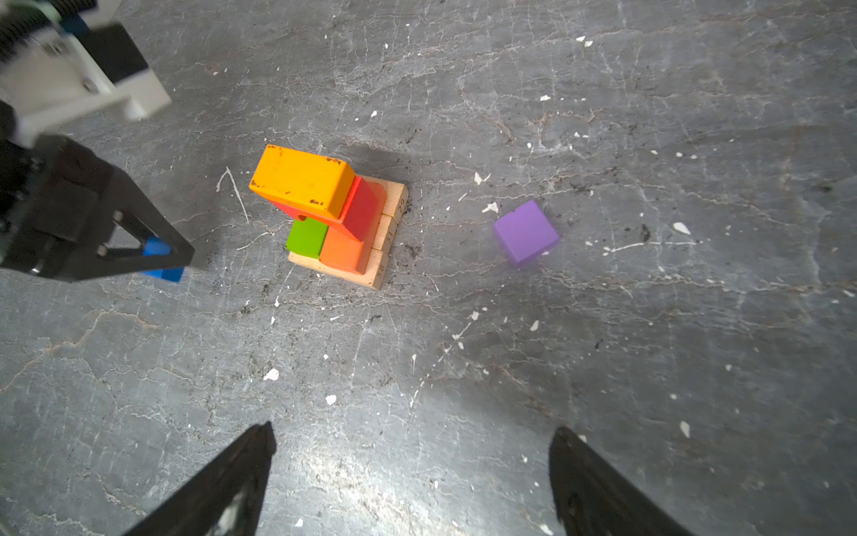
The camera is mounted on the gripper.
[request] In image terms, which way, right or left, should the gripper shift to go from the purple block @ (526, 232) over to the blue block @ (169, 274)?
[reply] left
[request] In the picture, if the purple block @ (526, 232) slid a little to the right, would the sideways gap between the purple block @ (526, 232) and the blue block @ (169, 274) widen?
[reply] yes
